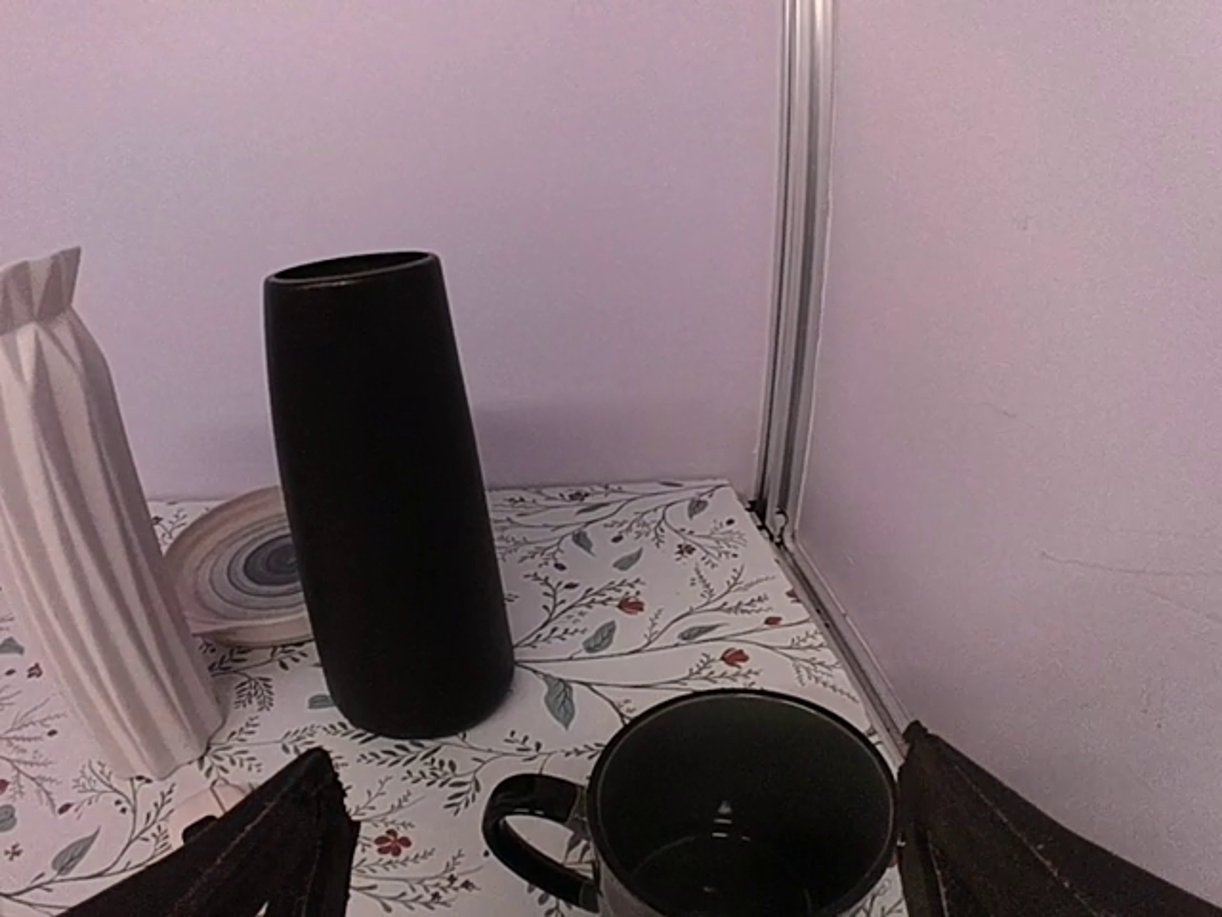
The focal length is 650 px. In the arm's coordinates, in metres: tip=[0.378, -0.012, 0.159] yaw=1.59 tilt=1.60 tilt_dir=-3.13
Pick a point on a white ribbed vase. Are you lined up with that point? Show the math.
White ribbed vase: at (96, 606)
Where the gripper would land if lowered straight down: below the image
Error right in the image: about -0.211 m
Error up in the image: about 0.098 m
Image right, in the arm's axes = (cos(yaw), sin(yaw)) = (cos(1.59), sin(1.59)) = (-0.019, 1.000)
Image up, in the arm's axes = (-sin(yaw), cos(yaw)) = (-1.000, -0.019)
Move = error right * image right + error up * image up = -0.211 * (-0.019, 1.000) + 0.098 * (-1.000, -0.019) = (-0.094, -0.213) m
Target = tip + move = (0.378, -0.012) + (-0.094, -0.213) = (0.284, -0.225) m
Length of the move = sqrt((-0.094)^2 + (-0.213)^2) = 0.233 m
Lined up (within 0.02 m)? 0.233 >= 0.02, so no
